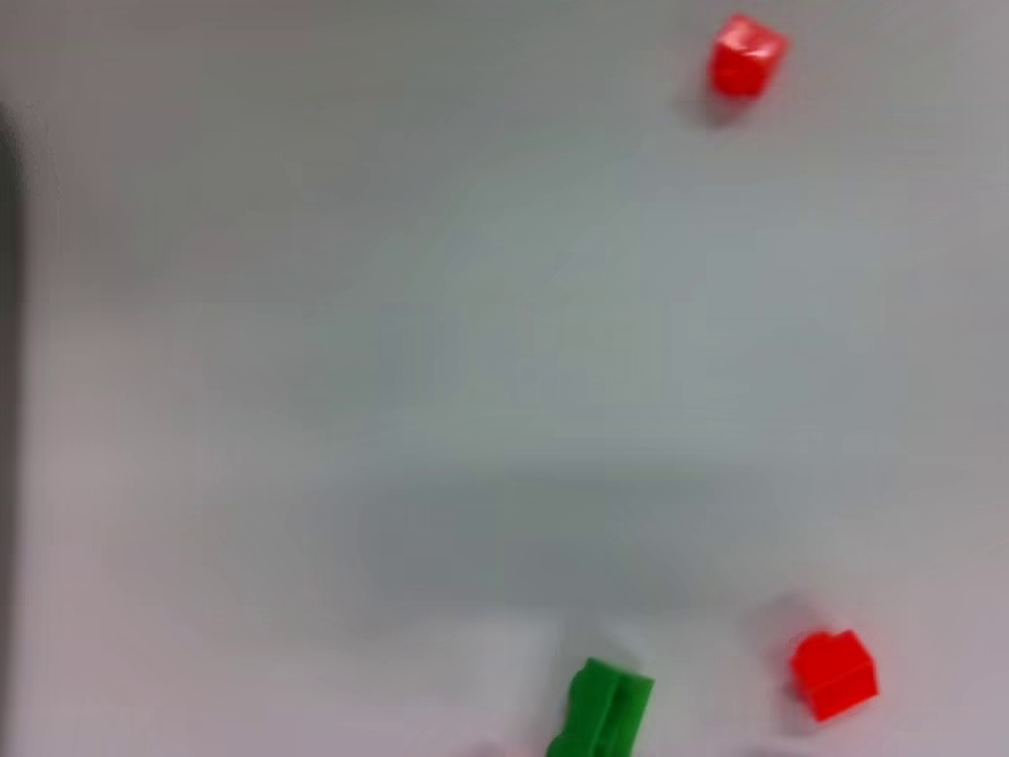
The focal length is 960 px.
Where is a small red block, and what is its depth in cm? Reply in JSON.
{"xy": [834, 674], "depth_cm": 21.1}
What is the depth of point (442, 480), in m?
0.241
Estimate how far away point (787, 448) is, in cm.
23.4
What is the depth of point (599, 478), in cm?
23.7
